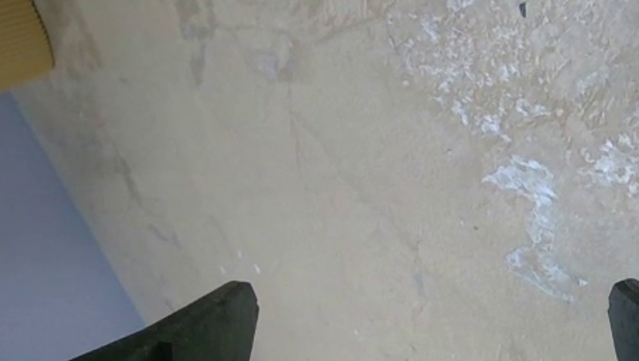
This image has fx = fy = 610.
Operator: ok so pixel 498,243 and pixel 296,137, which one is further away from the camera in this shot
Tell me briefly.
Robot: Of pixel 498,243 and pixel 296,137, the more remote from the camera is pixel 296,137.
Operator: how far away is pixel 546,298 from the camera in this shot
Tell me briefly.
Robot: In this image, the depth of pixel 546,298 is roughly 22.7 cm.
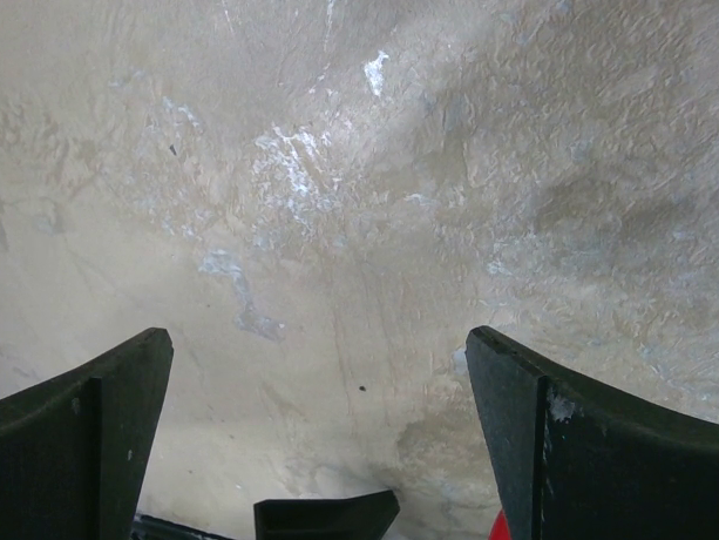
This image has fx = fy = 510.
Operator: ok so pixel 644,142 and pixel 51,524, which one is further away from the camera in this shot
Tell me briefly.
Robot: Of pixel 644,142 and pixel 51,524, the more remote from the camera is pixel 644,142.
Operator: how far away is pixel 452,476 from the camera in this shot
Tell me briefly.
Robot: In this image, the depth of pixel 452,476 is roughly 26.1 cm.
